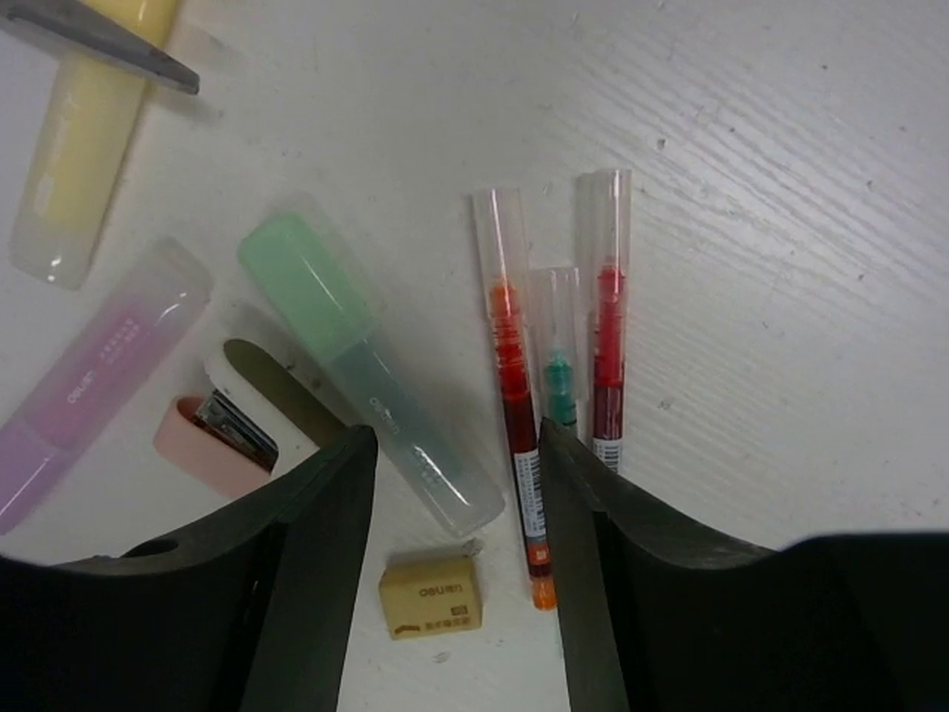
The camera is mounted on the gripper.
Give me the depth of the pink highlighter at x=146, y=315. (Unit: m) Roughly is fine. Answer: 0.20 metres
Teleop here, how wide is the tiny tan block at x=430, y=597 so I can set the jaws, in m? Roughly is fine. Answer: 0.03 metres
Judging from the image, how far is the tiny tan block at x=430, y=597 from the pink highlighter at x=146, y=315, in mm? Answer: 135 millimetres
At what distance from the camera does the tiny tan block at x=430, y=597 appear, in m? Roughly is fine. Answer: 0.20 metres
